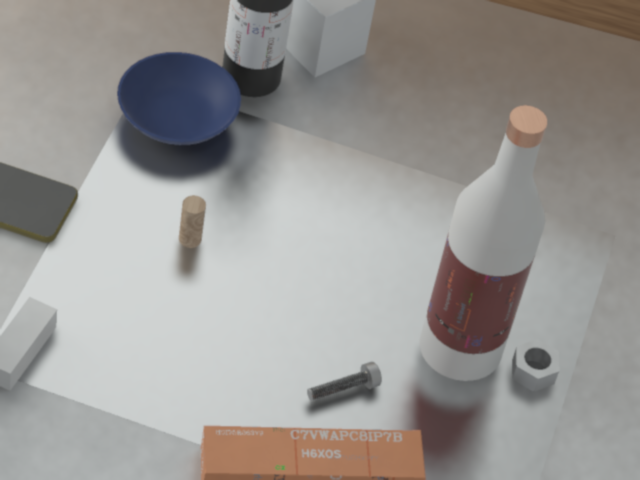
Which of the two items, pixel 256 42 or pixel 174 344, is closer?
pixel 174 344

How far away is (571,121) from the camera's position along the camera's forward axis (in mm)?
2024

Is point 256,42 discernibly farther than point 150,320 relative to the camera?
Yes

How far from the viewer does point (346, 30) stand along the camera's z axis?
78.53 inches

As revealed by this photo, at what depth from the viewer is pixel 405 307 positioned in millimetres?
1844

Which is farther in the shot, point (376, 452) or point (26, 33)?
point (26, 33)

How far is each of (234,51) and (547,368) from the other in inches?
17.38

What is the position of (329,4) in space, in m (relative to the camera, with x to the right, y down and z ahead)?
(0.009, -0.230, 1.966)

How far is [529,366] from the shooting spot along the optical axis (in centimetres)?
179.3

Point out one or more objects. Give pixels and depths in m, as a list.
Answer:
- cylinder [192, 221]: 1.829 m
- block [24, 339]: 1.736 m

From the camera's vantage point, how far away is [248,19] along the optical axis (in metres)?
1.91

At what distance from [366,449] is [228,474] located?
0.12m

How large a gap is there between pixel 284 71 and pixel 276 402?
40.5 centimetres

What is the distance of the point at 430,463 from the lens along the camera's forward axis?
1.74m

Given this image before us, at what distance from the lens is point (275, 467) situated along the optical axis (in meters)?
1.67

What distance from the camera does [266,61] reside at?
1954 mm

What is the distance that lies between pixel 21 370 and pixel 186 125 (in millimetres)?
333

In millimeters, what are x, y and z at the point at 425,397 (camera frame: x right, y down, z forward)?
(93, 139, 1782)
